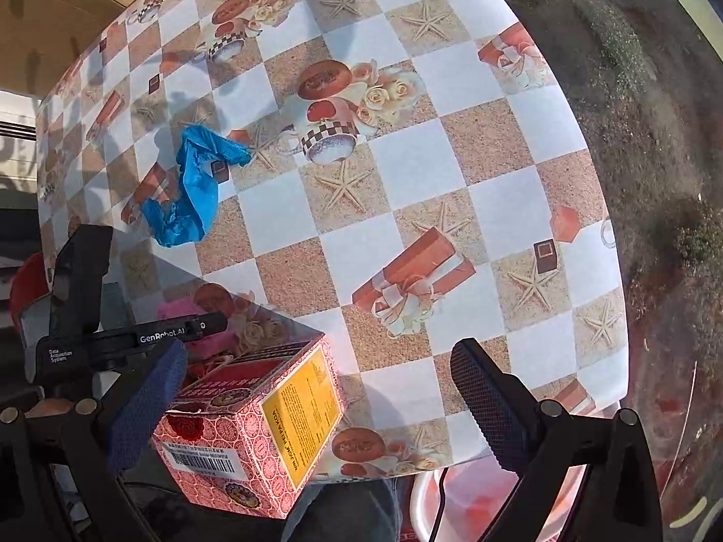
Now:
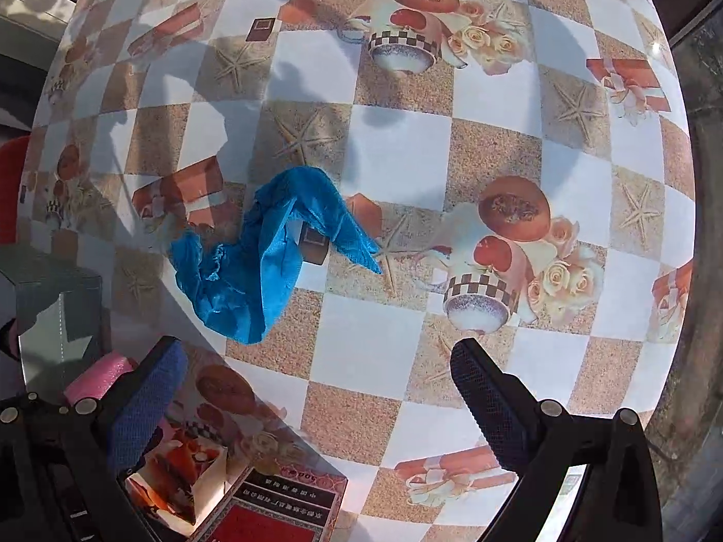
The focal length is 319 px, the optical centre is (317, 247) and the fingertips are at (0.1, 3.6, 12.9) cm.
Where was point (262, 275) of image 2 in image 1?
[188, 191]
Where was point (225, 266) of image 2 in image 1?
[178, 211]
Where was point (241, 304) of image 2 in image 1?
[189, 221]
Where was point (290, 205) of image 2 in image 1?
[188, 149]
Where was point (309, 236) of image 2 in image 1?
[216, 168]
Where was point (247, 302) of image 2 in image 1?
[191, 218]
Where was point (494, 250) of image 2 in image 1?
[320, 108]
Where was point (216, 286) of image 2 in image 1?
[174, 222]
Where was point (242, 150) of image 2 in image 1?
[168, 149]
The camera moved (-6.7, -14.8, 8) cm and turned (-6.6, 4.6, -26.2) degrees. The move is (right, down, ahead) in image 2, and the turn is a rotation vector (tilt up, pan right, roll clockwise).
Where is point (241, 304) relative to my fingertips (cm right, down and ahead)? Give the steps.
Same point in image 1: (189, 221)
Lens distortion: small
Corrected for the turn = (189, 221) rotated by (6.6, -4.6, 26.2) degrees = (190, 120)
Disparity in y = 120 - 304 = -184 px
Pixels from centre = 120 - 247 = -127 px
Depth = (focal length * move down - pixels from centre * move ahead) / disparity = (319 * (-14.8) - (-127) * 8) / (-184) = (-4721.2 - (-1016)) / (-184) = -3705.2 / (-184) = 20.1 cm
Right of the camera: about -4.9 cm
Down from the camera: about 3.7 cm
Offset = (right, down, depth) - fingertips = (-4.9, 3.7, 20.1) - (0.1, 3.6, 12.9) = (-5.0, 0.1, 7.2) cm
Would the fingertips close on that exact spot? no
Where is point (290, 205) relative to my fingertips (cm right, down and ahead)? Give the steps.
Same point in image 1: (188, 149)
Lens distortion: too large to triangulate
Estimated depth: about 17.0 cm
Right of the camera = (x - centre x) * depth / focal length = (290 - 317) * 17.0 / 319 = -1.4 cm
Down from the camera = (y - centre y) * depth / focal length = (205 - 247) * 17.0 / 319 = -2.2 cm
Offset = (right, down, depth) - fingertips = (-1.4, -2.2, 17.0) - (0.1, 3.6, 12.9) = (-1.5, -5.8, 4.1) cm
Would the fingertips close on that exact spot? no
